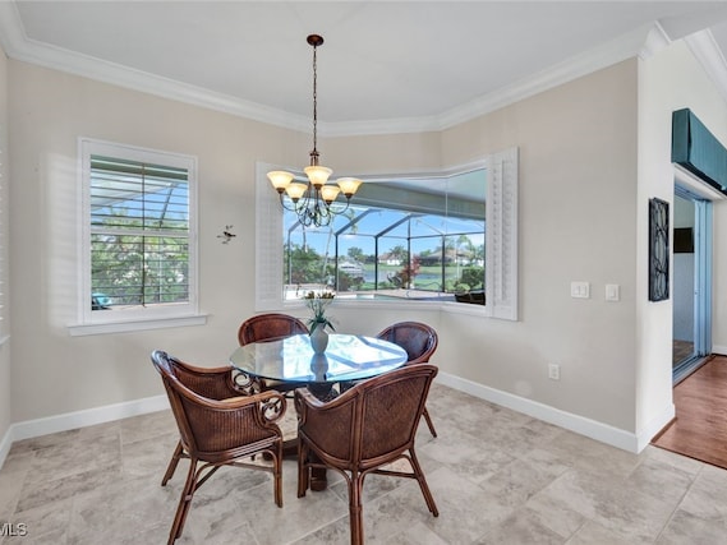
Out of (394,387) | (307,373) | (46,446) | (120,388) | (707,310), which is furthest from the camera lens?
(707,310)

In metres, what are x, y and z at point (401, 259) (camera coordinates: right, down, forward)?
(0.46, -0.15, 4.48)

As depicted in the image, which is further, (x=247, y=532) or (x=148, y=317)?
(x=148, y=317)

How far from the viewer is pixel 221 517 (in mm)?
1902

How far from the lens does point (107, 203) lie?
2949mm

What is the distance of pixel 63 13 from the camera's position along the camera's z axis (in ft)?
7.56

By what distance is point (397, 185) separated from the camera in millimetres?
4387

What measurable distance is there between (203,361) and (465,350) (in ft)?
8.65

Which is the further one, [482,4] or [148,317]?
[148,317]

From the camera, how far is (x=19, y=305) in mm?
2608

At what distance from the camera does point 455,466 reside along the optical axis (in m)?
2.44

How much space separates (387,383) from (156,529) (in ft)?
4.63

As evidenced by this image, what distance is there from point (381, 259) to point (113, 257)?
9.08 ft

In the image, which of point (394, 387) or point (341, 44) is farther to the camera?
point (341, 44)

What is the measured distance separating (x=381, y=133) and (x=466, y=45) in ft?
4.97

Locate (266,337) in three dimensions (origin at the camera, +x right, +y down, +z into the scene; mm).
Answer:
(-872, 583, 3217)

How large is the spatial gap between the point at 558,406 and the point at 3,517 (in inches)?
147

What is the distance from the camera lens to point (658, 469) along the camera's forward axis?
2459 millimetres

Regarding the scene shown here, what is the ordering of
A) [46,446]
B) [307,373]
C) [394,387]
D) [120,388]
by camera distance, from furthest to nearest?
[120,388], [46,446], [307,373], [394,387]

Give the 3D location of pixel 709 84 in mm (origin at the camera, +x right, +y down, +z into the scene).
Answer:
(3596, -1955, 3966)

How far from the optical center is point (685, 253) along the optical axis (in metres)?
5.52

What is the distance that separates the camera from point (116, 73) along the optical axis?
9.64ft

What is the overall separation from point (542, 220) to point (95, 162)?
12.4ft
